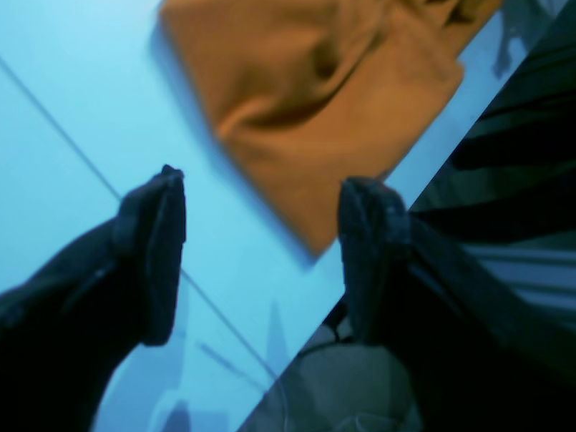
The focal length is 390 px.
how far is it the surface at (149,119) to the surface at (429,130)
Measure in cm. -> 21.7cm
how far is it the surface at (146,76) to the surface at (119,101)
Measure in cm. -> 1.9cm
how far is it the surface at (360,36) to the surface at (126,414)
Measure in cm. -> 26.4cm
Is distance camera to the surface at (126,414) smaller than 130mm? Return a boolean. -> False
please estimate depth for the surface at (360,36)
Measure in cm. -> 26.6cm
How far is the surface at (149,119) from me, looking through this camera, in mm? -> 188mm
